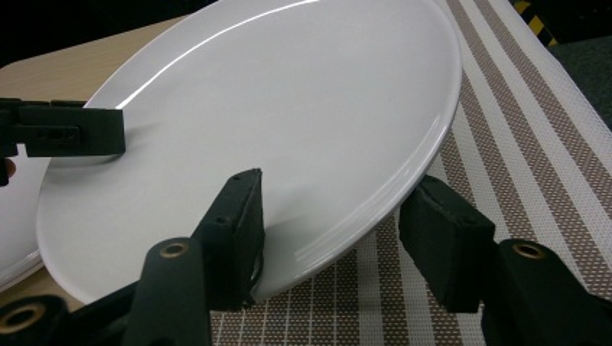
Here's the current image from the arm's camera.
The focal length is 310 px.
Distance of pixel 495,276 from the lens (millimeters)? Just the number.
65
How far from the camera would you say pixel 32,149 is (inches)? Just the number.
5.7
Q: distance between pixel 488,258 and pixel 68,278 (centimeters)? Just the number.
11.4
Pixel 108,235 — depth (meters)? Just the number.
0.111
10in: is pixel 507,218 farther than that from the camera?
No
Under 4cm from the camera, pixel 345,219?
No
